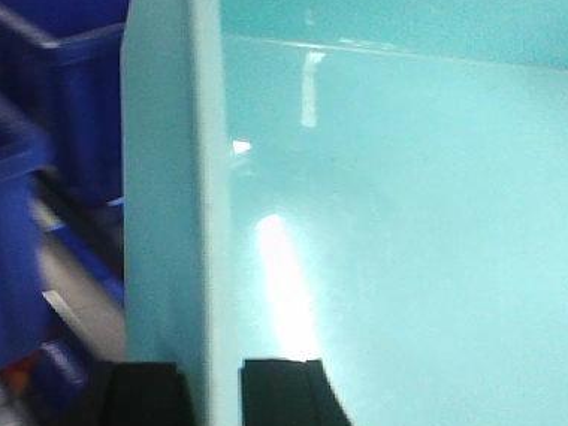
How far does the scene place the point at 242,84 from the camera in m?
0.24

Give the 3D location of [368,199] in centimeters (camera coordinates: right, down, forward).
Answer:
(2.5, -0.4, 22.9)

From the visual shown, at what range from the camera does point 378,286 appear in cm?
22.1

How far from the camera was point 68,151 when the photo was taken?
2.211 ft

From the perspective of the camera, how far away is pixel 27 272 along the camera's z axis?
491 millimetres

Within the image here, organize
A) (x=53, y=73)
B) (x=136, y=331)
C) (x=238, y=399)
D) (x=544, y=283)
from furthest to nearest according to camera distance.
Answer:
(x=53, y=73) → (x=544, y=283) → (x=136, y=331) → (x=238, y=399)

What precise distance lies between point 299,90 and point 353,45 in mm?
27

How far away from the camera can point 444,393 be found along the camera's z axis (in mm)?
212

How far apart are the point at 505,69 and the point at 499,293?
0.08 m

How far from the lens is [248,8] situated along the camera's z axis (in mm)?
241

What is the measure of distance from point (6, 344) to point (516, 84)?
39.6cm

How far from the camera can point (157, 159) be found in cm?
15.1

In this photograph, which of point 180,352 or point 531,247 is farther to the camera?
point 531,247

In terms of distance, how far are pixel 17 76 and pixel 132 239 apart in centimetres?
51.1

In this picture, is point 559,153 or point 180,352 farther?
point 559,153

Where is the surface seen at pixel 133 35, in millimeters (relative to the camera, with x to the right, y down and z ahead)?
(-48, -57, 232)

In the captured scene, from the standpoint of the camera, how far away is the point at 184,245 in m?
0.12

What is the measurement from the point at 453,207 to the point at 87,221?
51.7 cm

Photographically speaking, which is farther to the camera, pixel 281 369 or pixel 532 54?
pixel 532 54

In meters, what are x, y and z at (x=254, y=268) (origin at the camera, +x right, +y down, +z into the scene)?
(-0.009, 0.016, 0.217)

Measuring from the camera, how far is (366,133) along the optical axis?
237 millimetres

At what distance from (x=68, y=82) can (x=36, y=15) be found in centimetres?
38.0

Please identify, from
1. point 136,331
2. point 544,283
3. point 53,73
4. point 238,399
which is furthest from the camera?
point 53,73
